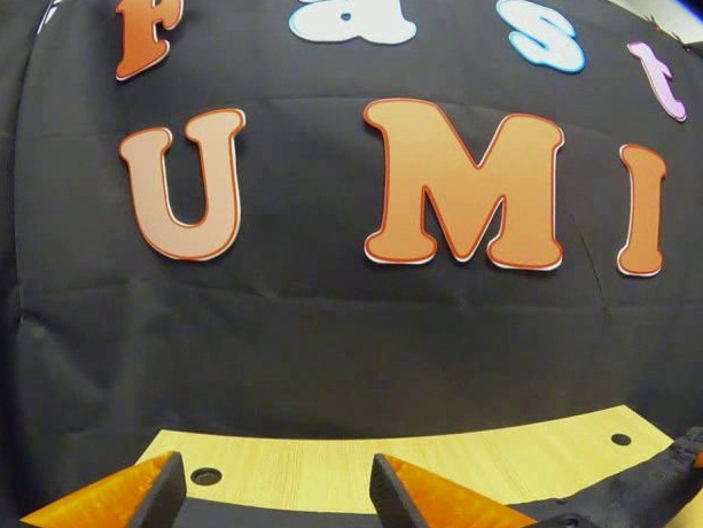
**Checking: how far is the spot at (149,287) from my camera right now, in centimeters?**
around 68.0cm

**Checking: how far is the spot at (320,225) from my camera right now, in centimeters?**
around 60.6cm

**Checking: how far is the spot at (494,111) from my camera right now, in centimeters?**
around 56.3cm

